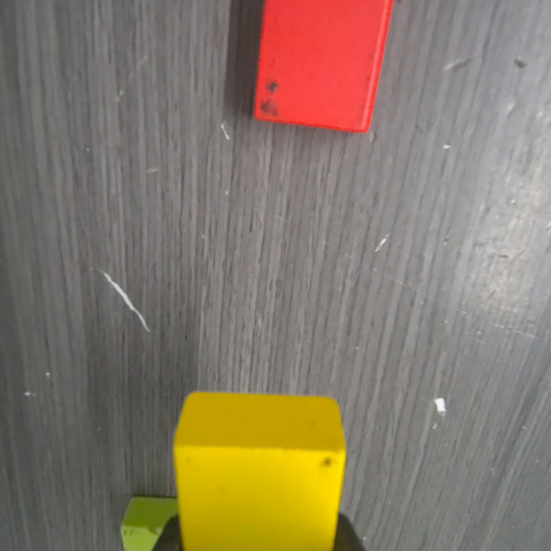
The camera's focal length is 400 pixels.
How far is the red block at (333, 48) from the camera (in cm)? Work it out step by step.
Physical size: about 2.9 cm
Edge pixels: (261, 41), (384, 54)
Apparent size = sqrt((384 - 261)^2 + (54 - 41)^2) = 124 px
Distance from the camera = focal length * physical size / apparent size = 400 * 2.9 / 124 = 9.4 cm
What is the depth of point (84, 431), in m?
0.156
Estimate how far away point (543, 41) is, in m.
0.103
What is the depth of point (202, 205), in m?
0.122
